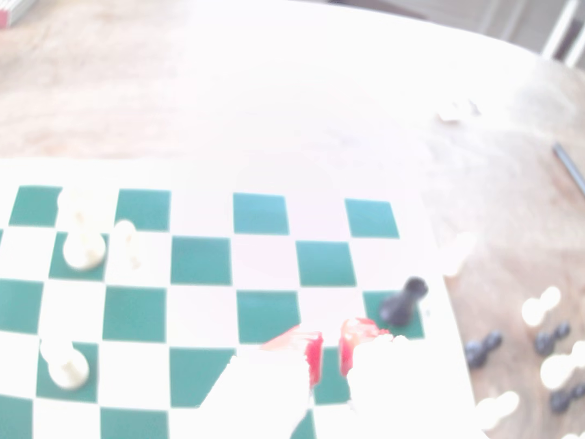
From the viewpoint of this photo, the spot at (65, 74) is 37.7 cm away.
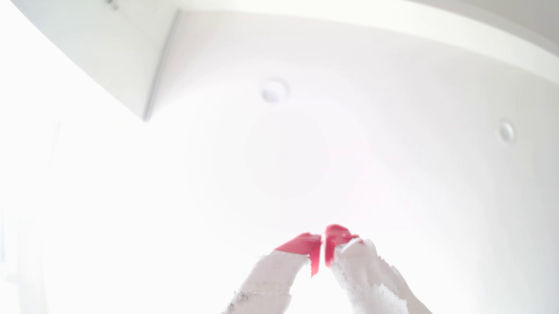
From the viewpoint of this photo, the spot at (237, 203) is 37.3 cm away.
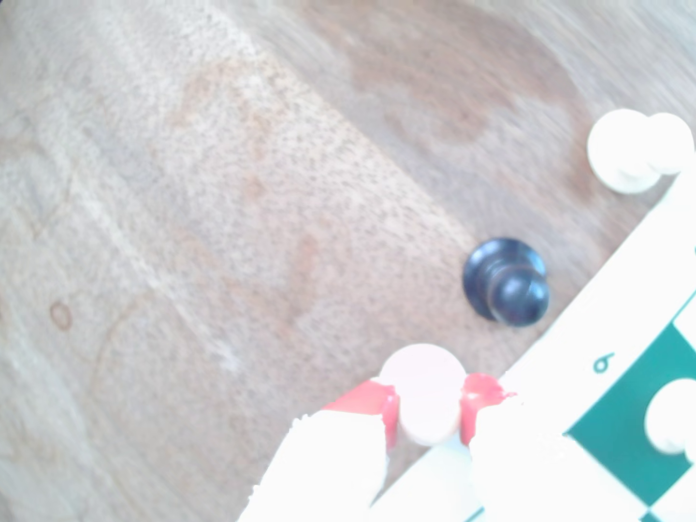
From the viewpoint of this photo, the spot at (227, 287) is 13.5 cm away.
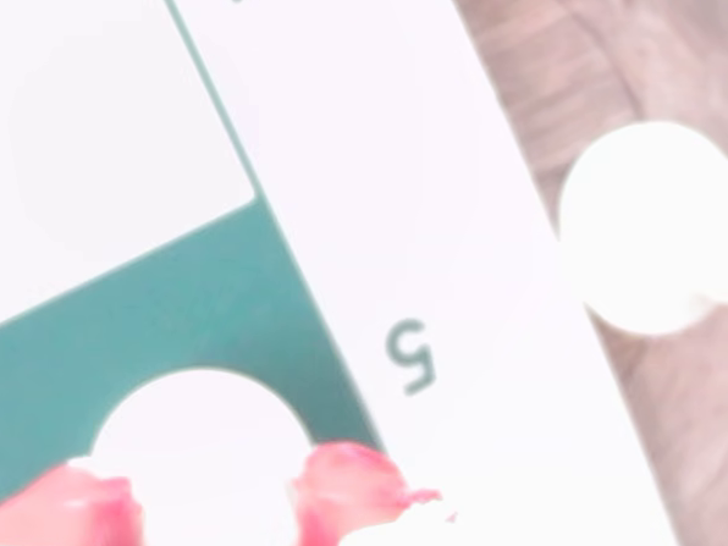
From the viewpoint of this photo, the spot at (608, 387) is 13.7 cm away.
